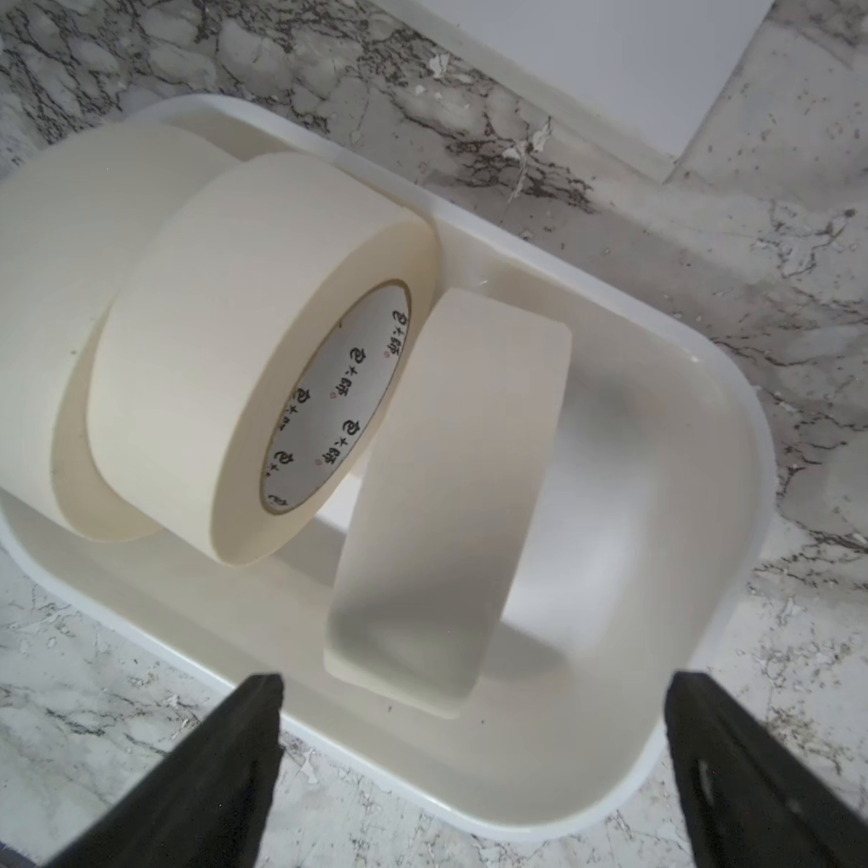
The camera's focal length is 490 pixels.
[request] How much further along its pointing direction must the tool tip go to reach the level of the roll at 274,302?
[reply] I'd say 1.7 inches.
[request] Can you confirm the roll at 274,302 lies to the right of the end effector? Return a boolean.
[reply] False
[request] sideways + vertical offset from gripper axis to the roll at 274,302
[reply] Go 1.8 inches to the left and 2.5 inches up.
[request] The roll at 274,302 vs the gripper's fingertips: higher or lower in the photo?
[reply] In the photo, the roll at 274,302 appears higher than the gripper's fingertips.
